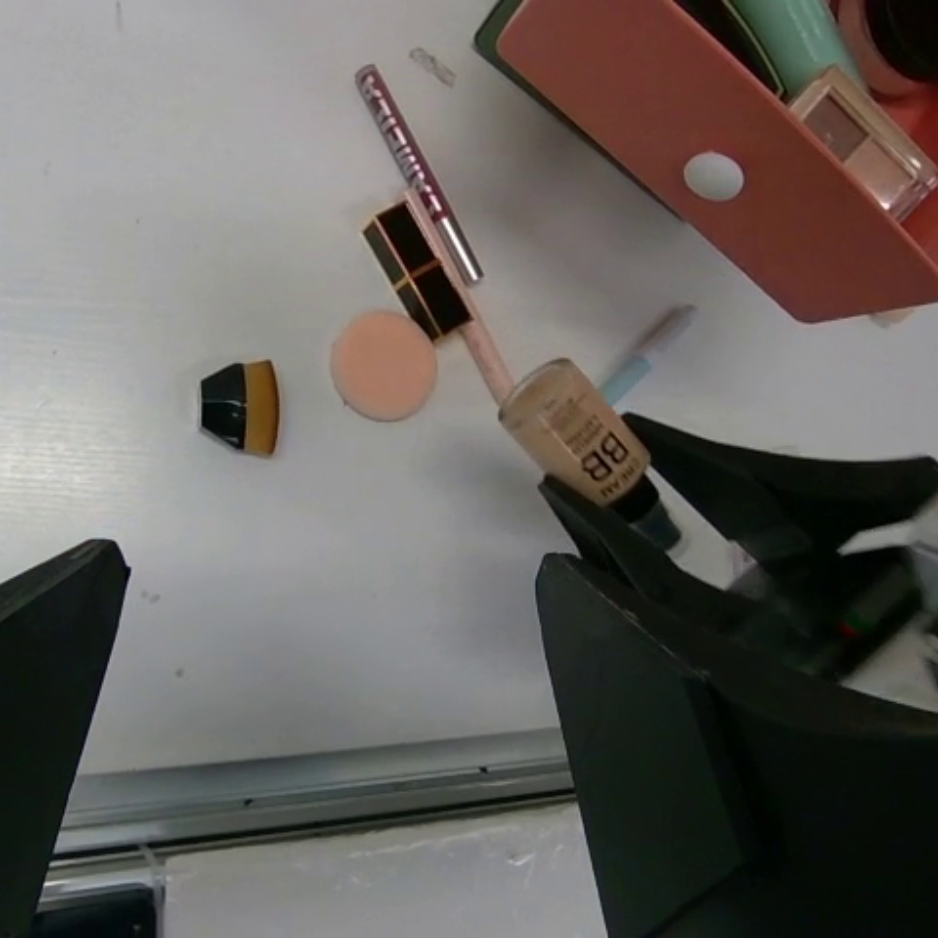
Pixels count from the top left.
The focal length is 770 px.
- will need to grip the beige BB bottle at (555, 411), how wide is it
Use inches. Just the number.
= 1.2
